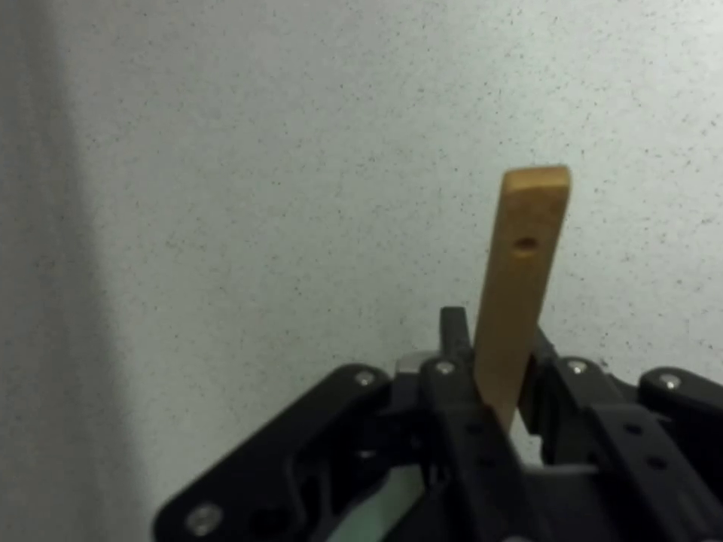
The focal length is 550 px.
* **pixel [269, 201] depth (from camera):** 38 cm.
* **spatial distance pixel [28, 354] to pixel [158, 393]:** 10 cm.
* **pixel [421, 59] depth value:** 33 cm.
* **estimated depth of pixel [28, 354]:** 41 cm.
* **estimated depth of pixel [22, 117]:** 45 cm.
* **pixel [158, 393] depth (from camera):** 41 cm.
* **Distance (pixel [462, 470], pixel [22, 117]):** 49 cm.
* **pixel [657, 128] or pixel [462, 470] farther away:** Pixel [657, 128].
